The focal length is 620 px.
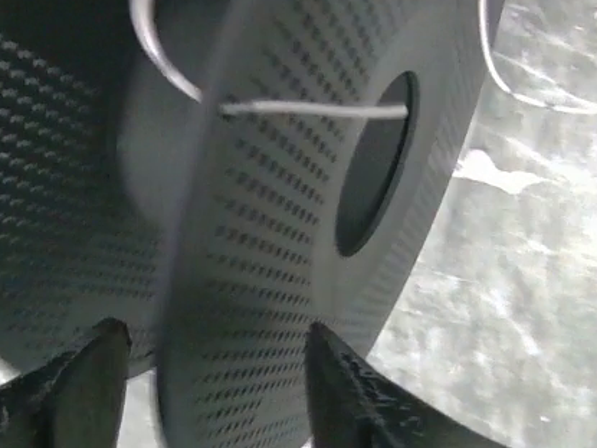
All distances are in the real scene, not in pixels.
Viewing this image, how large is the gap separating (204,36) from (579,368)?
252mm

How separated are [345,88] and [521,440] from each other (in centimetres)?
27.3

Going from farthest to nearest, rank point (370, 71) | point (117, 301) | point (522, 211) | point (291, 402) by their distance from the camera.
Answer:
1. point (522, 211)
2. point (117, 301)
3. point (291, 402)
4. point (370, 71)

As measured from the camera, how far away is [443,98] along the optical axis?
180mm

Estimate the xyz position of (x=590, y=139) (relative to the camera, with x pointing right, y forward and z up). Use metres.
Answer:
(0.126, 0.283, 0.036)

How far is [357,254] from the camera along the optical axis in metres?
0.17

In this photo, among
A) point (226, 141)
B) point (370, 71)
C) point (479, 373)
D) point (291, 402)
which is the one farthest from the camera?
point (479, 373)

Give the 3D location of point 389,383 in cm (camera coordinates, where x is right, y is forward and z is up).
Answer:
(1.5, 10.3, -2.7)

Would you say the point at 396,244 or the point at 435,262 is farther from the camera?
the point at 435,262

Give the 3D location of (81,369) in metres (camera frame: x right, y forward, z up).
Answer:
(-0.038, 0.105, -0.025)

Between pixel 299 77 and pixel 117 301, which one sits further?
pixel 117 301

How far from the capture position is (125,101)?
0.526ft

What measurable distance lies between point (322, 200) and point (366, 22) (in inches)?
1.43

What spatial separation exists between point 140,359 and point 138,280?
0.112 feet

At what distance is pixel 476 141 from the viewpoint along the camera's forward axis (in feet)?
0.96

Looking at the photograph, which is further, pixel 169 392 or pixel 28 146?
pixel 28 146

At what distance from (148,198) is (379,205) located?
0.216 feet

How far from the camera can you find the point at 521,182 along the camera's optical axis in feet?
0.96

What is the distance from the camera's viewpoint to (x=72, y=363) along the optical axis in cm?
10.5

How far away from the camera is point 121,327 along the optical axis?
13.5cm

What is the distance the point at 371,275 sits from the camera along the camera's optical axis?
0.594 ft

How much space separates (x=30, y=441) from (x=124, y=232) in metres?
0.10

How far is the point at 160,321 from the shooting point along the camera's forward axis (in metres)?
0.10
